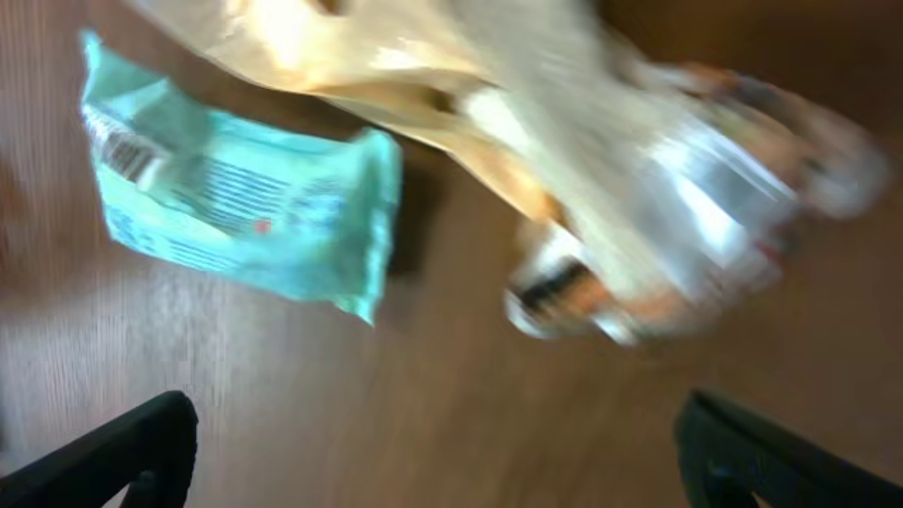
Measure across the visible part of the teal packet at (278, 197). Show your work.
Actual size ≈ 10.7 cm
Edge pixels: (88, 133), (391, 236)
Size in pixels = √((391 - 88)² + (236 - 133)²) = 320 px
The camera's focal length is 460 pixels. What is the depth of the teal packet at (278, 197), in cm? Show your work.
Distance = focal length × actual size / size in pixels = 460 × 10.7 / 320 = 15.4 cm
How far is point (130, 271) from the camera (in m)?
0.221
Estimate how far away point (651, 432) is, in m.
0.237
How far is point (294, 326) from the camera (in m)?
0.226
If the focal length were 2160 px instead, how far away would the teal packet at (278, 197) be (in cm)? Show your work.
Distance = focal length × actual size / size in pixels = 2160 × 10.7 / 320 = 72.2 cm
